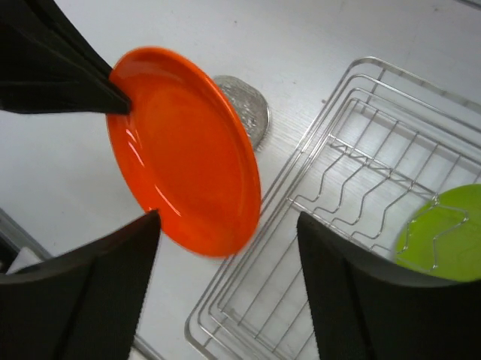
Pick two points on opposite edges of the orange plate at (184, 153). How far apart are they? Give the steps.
Physical size ≈ 14.1 cm
Opposite edges: (133, 51), (234, 253)
Size in the image = √((234 - 133)² + (253 - 51)²) = 226 px
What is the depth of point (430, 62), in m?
0.415
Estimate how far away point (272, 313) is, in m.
0.433
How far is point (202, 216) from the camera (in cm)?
21.7
